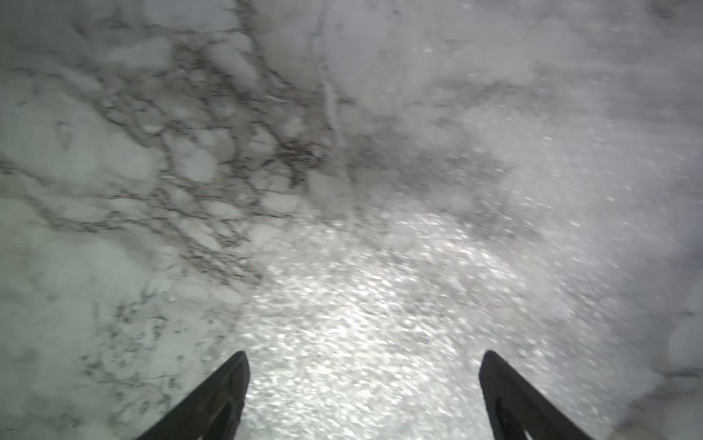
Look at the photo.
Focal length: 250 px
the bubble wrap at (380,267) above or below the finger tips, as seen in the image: above
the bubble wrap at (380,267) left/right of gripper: right
